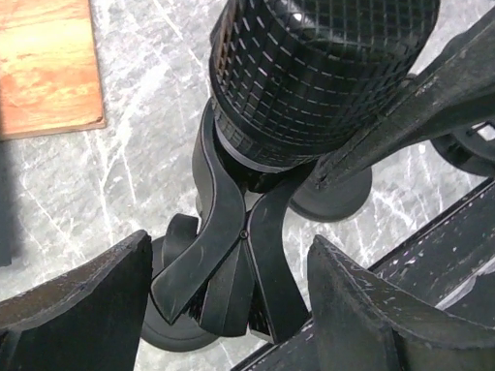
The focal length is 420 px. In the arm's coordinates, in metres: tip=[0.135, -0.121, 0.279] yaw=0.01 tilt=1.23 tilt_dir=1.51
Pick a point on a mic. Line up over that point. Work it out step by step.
Mic: pixel (322, 33)
Where the gripper would land: (230, 240)
Gap right in the picture: about 0.002 m
Gap up in the picture: about 0.017 m
Picture right, in the arm's axes = (cos(yaw), sin(yaw)) = (cos(0.01), sin(0.01)) = (1.000, 0.010)
Picture up, in the arm's axes = (-sin(yaw), cos(yaw)) = (-0.010, 1.000)
Move = gap right * picture right + gap up * picture up = 0.002 * (1.000, 0.010) + 0.017 * (-0.010, 1.000) = (0.002, 0.017) m
Goal = tip + move = (0.135, -0.121) + (0.002, 0.017) = (0.137, -0.104) m
Length of the move = sqrt(0.002^2 + 0.017^2) = 0.017 m
Lined up before the move (within 0.02 m)? 0.017 < 0.02, so yes
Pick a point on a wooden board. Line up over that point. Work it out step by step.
Wooden board: pixel (45, 62)
Where the gripper would land: (230, 240)
Gap right in the picture: about -0.166 m
Gap up in the picture: about 0.236 m
Picture right, in the arm's axes = (cos(yaw), sin(yaw)) = (cos(0.01), sin(0.01)) = (1.000, 0.010)
Picture up, in the arm's axes = (-sin(yaw), cos(yaw)) = (-0.010, 1.000)
Move = gap right * picture right + gap up * picture up = -0.166 * (1.000, 0.010) + 0.236 * (-0.010, 1.000) = (-0.168, 0.234) m
Goal = tip + move = (0.135, -0.121) + (-0.168, 0.234) = (-0.033, 0.113) m
Length of the move = sqrt((-0.168)^2 + 0.234^2) = 0.288 m
Lined up before the move (within 0.02 m)? 0.288 >= 0.02, so no
